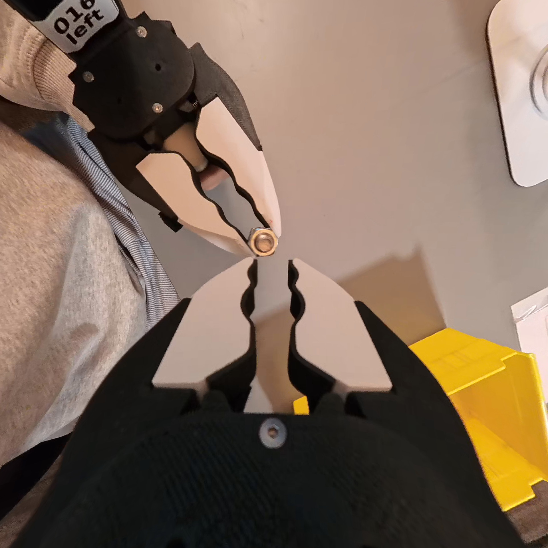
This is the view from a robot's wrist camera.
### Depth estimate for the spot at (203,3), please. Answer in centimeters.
The camera is 24.1 cm from the spot at (203,3).

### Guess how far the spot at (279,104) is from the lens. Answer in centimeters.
Approximately 26.8 cm.

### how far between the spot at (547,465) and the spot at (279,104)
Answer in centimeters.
Roughly 56.2 cm in a straight line.

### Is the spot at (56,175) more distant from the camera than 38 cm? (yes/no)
No

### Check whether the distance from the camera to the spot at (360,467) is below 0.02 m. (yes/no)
No

